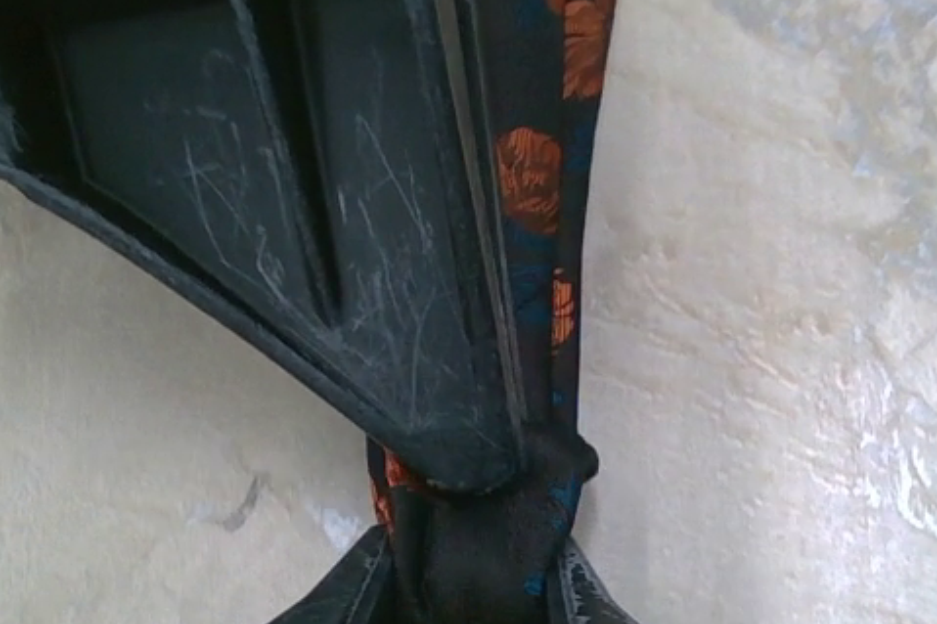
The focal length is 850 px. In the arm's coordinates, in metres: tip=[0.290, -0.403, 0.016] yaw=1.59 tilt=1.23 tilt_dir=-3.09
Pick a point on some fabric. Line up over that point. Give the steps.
Fabric: at (517, 533)
Where the gripper would land: (477, 549)
Error right in the picture ≈ 0.009 m
Error up in the picture ≈ -0.001 m
Picture right, in the arm's axes = (cos(yaw), sin(yaw)) = (cos(1.59), sin(1.59)) = (-0.019, 1.000)
Picture up, in the arm's axes = (-sin(yaw), cos(yaw)) = (-1.000, -0.019)
Move = error right × picture right + error up × picture up = 0.009 × (-0.019, 1.000) + (-0.001) × (-1.000, -0.019) = (0.001, 0.009) m
Target = tip + move = (0.290, -0.403) + (0.001, 0.009) = (0.291, -0.394) m
Length of the move = √(0.001² + 0.009²) = 0.009 m
Lined up before moving (within 0.02 m)? 0.009 < 0.02, so yes
